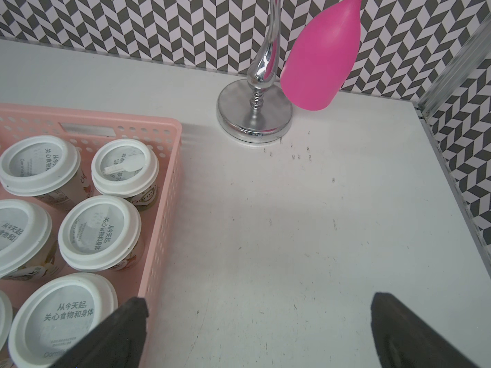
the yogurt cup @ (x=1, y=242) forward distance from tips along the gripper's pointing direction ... 103 millimetres
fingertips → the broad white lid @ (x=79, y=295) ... 192 millimetres
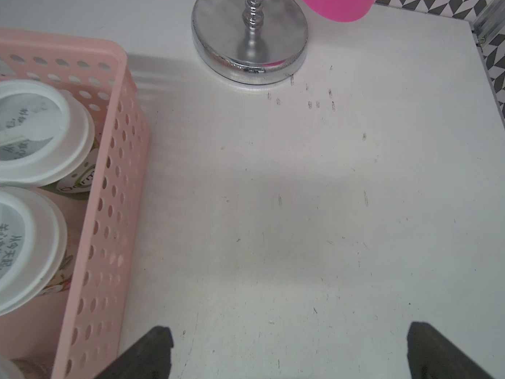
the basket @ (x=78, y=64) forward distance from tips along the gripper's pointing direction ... 147 millimetres
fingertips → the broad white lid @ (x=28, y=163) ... 183 millimetres
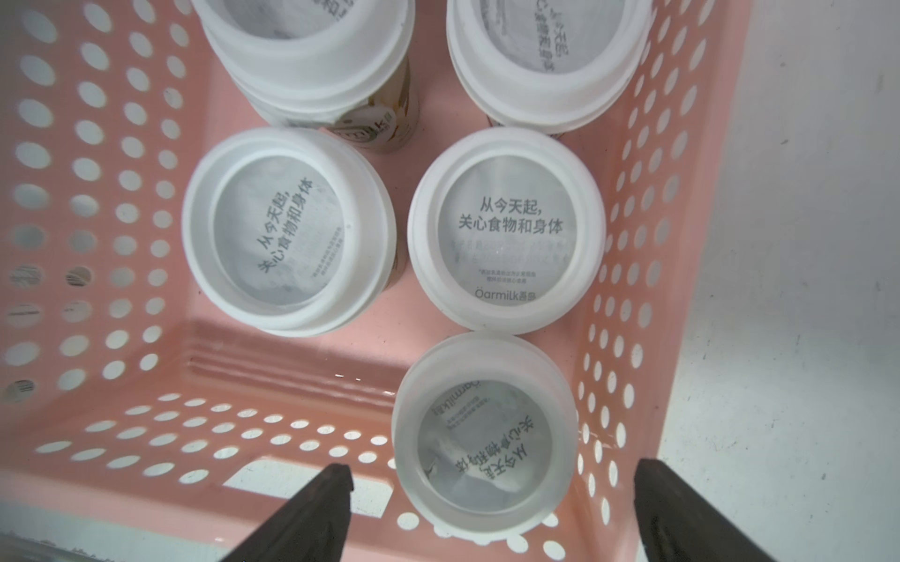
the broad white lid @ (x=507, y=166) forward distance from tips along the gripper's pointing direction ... 57 millimetres
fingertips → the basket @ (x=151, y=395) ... 196 millimetres
